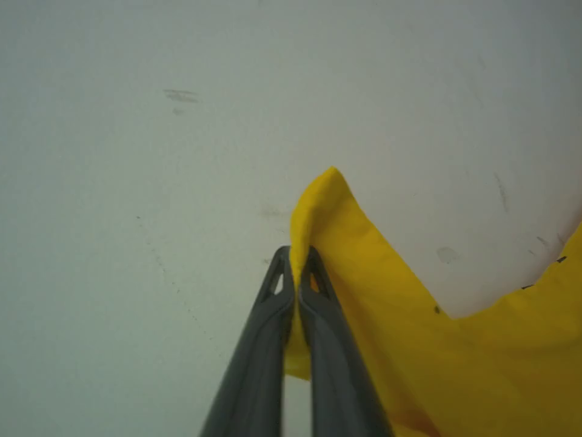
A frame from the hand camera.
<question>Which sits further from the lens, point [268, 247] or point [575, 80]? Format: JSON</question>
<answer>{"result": "point [575, 80]"}</answer>
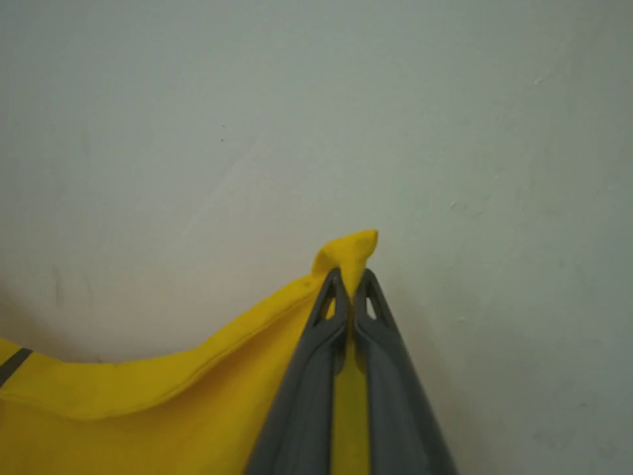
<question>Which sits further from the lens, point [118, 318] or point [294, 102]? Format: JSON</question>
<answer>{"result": "point [118, 318]"}</answer>
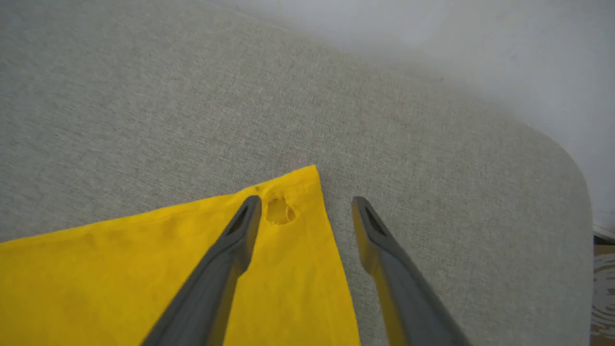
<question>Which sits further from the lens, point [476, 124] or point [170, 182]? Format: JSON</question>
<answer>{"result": "point [476, 124]"}</answer>
